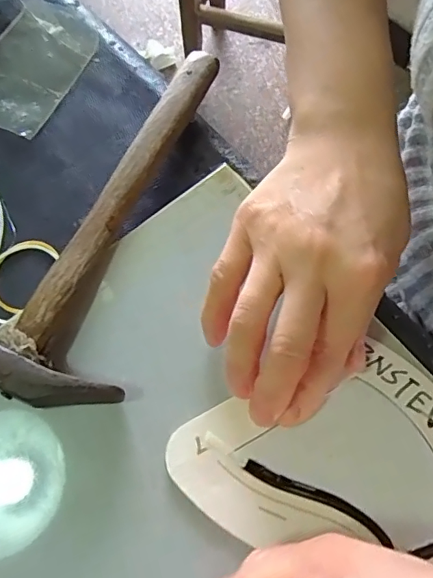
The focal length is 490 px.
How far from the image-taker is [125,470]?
24.2 centimetres

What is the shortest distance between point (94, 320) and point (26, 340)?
3.5 cm

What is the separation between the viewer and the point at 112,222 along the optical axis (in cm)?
27.0

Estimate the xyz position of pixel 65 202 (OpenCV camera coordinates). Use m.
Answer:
(-0.095, -0.056, 0.304)

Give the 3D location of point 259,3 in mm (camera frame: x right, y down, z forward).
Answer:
(118, -805, 1291)

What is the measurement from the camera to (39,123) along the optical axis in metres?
0.324

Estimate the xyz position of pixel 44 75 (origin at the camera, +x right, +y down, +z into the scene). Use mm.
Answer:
(-125, -156, 337)

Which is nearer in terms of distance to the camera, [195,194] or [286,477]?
[286,477]

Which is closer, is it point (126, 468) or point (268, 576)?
point (268, 576)

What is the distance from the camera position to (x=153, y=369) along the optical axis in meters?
0.255

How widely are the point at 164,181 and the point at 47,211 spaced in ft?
0.248

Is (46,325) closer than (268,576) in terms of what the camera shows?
No

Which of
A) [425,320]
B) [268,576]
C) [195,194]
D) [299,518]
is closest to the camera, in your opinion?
[268,576]

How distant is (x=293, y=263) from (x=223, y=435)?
0.090 m

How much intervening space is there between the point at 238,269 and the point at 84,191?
0.131 metres

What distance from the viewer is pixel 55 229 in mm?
299

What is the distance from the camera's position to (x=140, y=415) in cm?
24.9

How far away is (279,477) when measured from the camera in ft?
0.775

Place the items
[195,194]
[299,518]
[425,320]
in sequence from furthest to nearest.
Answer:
[425,320] > [195,194] > [299,518]

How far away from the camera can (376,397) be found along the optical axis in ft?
0.803

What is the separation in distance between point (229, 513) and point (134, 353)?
8.5 centimetres

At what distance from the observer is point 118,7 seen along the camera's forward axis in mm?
1316

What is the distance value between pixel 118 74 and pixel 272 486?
0.911 feet
